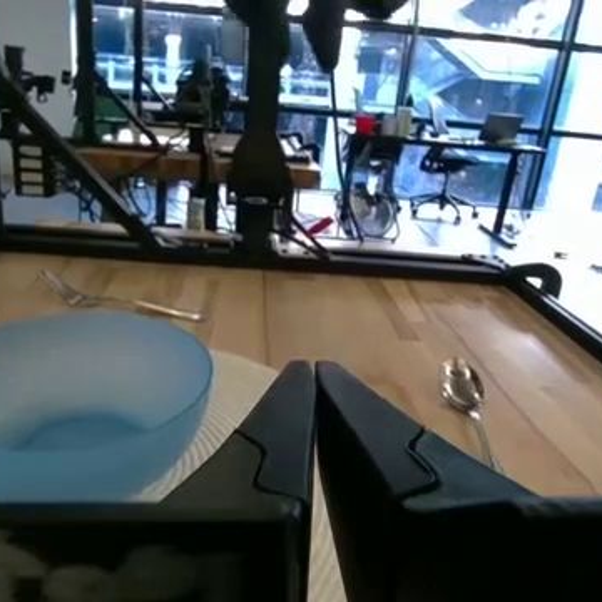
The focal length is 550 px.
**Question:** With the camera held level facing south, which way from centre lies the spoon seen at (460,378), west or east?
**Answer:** West.

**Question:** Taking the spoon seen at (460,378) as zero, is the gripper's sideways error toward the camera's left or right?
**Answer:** Left.

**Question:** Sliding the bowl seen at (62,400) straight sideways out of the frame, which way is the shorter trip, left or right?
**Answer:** Left.

